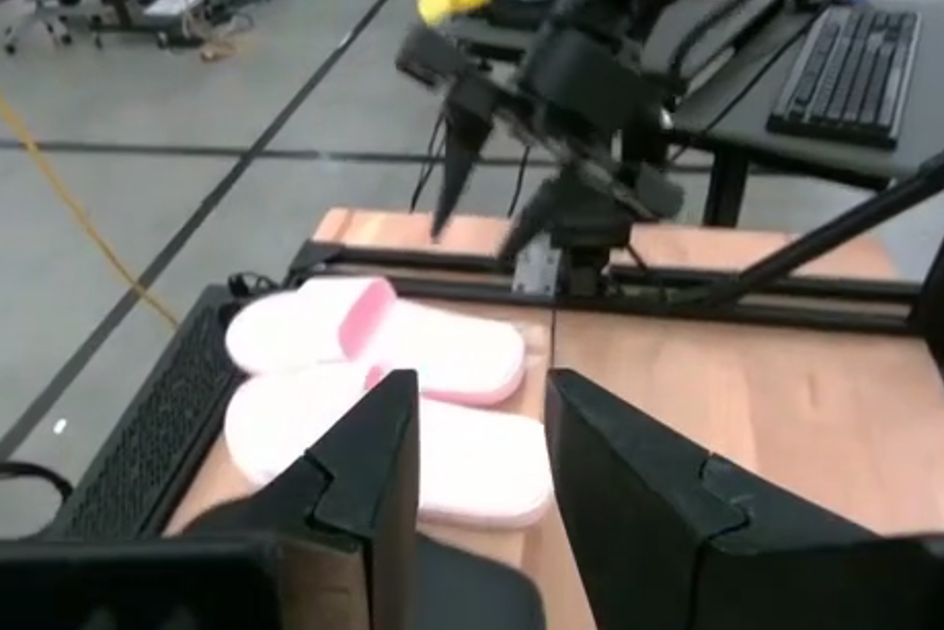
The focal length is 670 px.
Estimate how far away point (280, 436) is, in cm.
46.7
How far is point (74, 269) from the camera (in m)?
2.36
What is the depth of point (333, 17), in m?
4.01
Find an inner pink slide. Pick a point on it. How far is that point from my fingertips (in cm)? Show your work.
Where the fingertips would meet: at (479, 391), depth ≈ 11.0 cm
Inner pink slide: at (337, 321), depth ≈ 52.1 cm
Ahead = object depth − fingertip depth = 52.1 − 11.0 = 41.1 cm
Right of the fingertips ≈ -7.3 cm
Down from the fingertips ≈ 1.7 cm
Total distance = √(ahead² + right² + down²) = √(41.1² + (-7.3)² + 1.7²) = 41.8 cm
